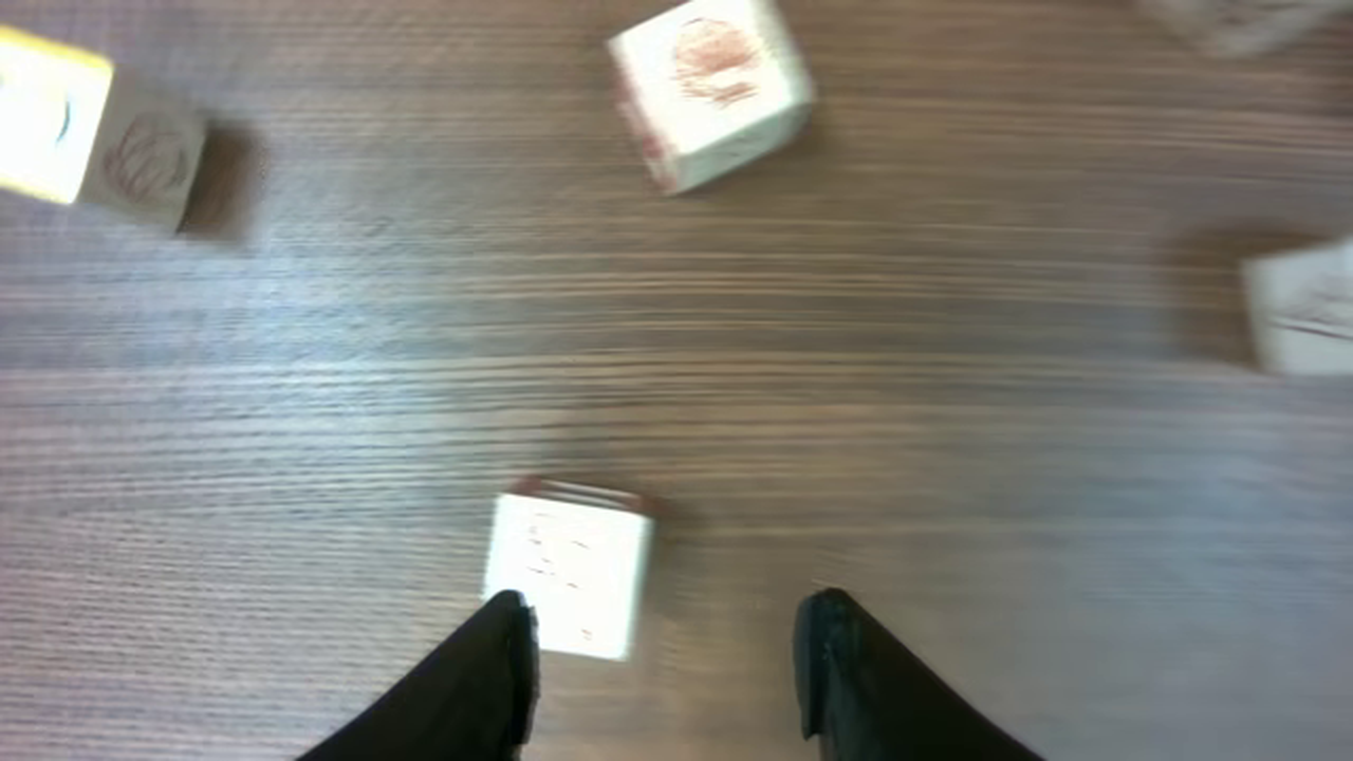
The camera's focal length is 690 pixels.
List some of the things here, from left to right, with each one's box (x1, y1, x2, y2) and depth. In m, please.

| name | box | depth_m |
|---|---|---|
| white block | [0, 27, 205, 230] | 0.138 |
| white block | [484, 482, 653, 660] | 0.142 |
| white block | [609, 0, 814, 194] | 0.143 |
| white block | [1245, 241, 1353, 376] | 0.166 |

